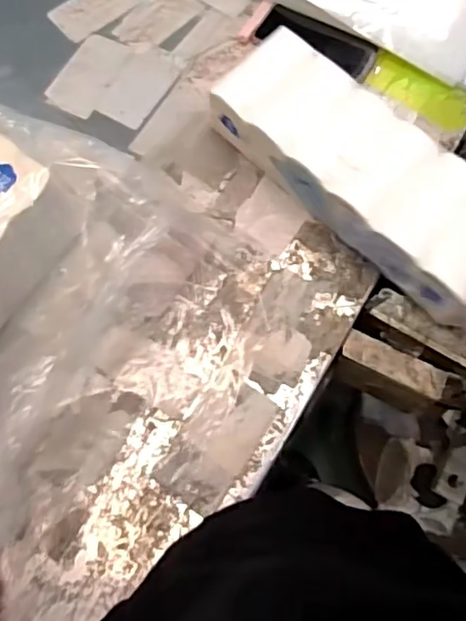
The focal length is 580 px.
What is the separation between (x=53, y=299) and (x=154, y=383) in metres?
0.151

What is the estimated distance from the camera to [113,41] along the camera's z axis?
0.770 meters

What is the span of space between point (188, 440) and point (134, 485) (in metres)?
0.065

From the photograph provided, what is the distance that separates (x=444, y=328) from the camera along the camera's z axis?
0.645 meters

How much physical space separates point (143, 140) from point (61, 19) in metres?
0.234

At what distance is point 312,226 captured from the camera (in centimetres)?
68.7

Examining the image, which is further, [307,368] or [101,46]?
[101,46]

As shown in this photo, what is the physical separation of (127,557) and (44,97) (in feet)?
1.797

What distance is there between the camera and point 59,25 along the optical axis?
2.531ft

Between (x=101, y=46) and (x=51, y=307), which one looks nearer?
(x=51, y=307)

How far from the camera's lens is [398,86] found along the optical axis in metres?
0.723

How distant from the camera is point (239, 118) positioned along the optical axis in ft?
2.075

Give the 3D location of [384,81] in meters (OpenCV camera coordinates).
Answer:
(0.203, -0.304, 0.728)

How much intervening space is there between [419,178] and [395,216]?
52 mm

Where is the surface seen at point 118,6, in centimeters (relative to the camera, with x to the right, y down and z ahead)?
(-16.5, -43.4, 78.0)

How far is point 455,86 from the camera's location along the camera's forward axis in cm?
71.3

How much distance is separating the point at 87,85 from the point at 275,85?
0.905ft

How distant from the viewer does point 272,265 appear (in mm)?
675

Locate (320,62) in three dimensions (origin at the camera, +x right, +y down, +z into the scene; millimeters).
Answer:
(102, -289, 638)

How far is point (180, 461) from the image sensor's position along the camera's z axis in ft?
2.043
